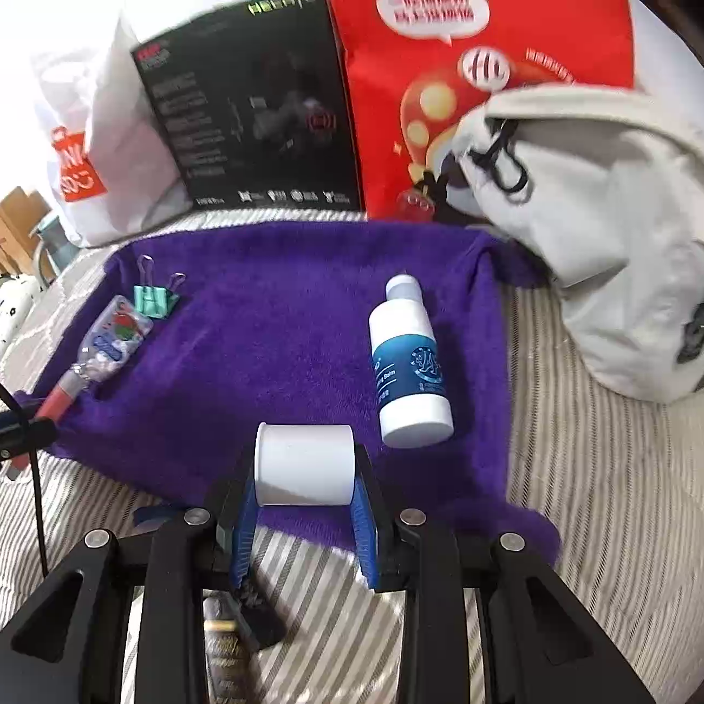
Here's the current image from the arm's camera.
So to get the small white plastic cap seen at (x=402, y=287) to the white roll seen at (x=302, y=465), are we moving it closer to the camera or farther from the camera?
Closer
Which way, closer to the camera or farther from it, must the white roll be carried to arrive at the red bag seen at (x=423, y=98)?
Farther
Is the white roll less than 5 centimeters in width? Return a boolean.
True
